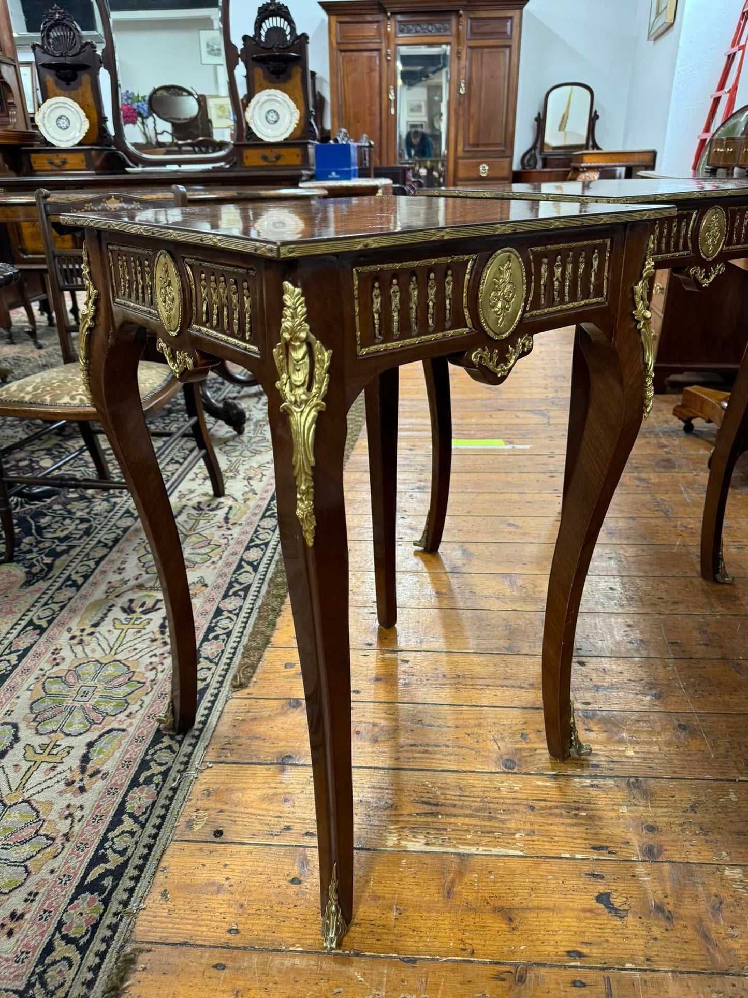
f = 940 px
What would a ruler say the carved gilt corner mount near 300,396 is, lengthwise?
220 mm

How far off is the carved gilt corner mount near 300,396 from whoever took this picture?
792 mm

